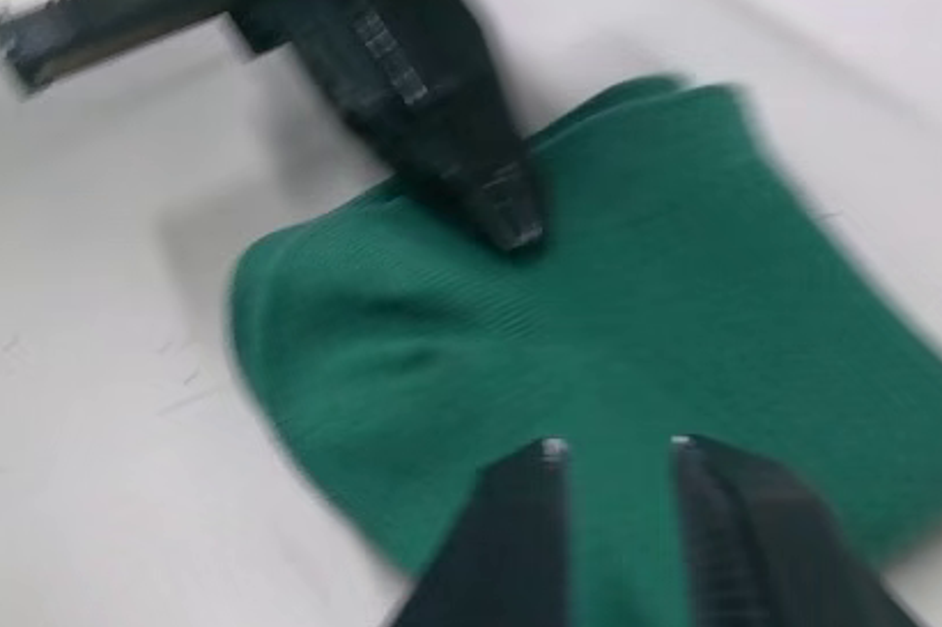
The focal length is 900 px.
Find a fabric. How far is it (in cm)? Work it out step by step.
Pixel: (690, 304)
Edge pixels: (385, 552), (807, 215)
Apparent size = √((807 - 385)² + (552 - 215)²) = 540 px
Real size ≈ 9.6 cm
Depth = focal length · real size / apparent size = 900 · 9.6 / 540 = 16.0 cm
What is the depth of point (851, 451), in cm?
14.3
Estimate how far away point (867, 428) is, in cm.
14.5
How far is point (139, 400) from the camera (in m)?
0.180
